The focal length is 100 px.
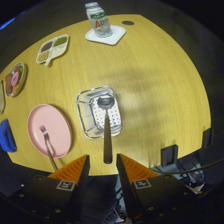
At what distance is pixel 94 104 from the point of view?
0.892 ft

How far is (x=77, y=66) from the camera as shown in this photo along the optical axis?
0.912 feet

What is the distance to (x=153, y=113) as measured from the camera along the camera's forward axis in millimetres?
266

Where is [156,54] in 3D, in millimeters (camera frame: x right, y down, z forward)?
(153, -218, 253)

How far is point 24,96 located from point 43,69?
6.42 inches

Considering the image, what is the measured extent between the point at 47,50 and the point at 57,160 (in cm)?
51.2

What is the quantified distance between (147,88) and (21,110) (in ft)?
1.647

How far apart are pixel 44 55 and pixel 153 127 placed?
1.646ft

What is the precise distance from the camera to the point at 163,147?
26.5 cm

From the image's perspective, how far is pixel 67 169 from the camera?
88 mm

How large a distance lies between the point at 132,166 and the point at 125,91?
21.8 centimetres

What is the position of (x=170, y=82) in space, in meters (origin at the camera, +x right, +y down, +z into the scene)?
(0.179, -0.103, 0.256)

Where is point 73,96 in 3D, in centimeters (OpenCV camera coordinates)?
(-11.5, -5.5, 28.3)

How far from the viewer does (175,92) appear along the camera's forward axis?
0.840ft

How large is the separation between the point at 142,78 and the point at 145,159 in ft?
0.908

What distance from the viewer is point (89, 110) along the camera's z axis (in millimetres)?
268

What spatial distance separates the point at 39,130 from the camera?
0.293m

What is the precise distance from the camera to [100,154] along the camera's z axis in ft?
0.920
